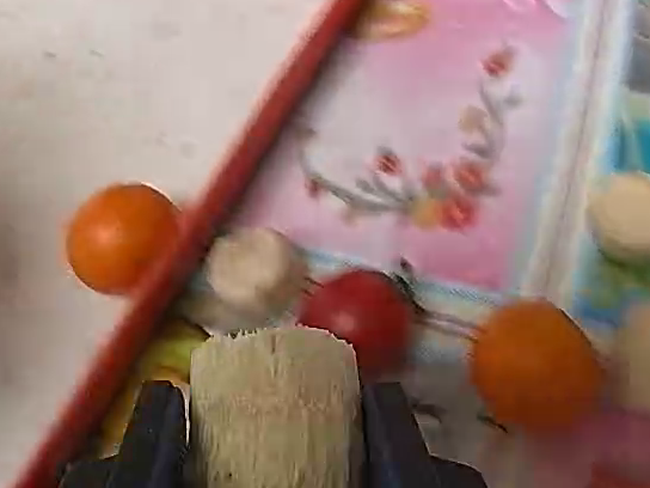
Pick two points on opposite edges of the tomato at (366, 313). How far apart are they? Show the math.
True size ≈ 3.0 cm
Opposite edges: (324, 280), (410, 348)
Size in the image = √((410 − 324)² + (348 − 280)²) = 110 px
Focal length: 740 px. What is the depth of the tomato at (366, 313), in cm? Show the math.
Distance from the camera = focal length × true size / size in the image = 740 × 3.0 / 110 = 20.2 cm
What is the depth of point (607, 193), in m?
0.19
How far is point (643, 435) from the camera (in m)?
0.18
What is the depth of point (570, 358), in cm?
16.6
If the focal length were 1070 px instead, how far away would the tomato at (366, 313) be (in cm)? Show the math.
Distance from the camera = focal length × true size / size in the image = 1070 × 3.0 / 110 = 29.2 cm
